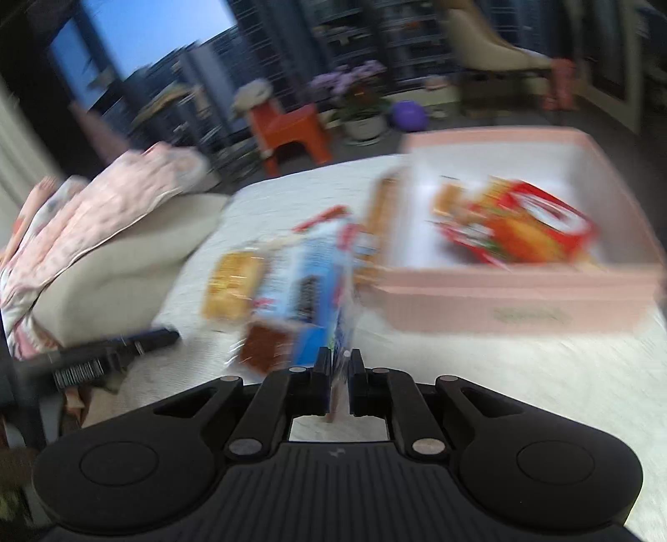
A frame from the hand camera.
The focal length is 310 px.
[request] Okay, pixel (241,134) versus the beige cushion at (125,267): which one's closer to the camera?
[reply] The beige cushion at (125,267)
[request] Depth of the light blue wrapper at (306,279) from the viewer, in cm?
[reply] 27.6 cm
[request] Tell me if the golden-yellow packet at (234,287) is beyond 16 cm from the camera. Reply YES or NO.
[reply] YES
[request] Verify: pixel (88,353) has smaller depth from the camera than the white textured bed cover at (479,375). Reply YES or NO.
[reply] YES
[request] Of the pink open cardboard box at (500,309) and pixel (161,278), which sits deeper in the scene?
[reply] Pixel (161,278)
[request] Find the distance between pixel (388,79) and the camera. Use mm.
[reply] 1761 mm
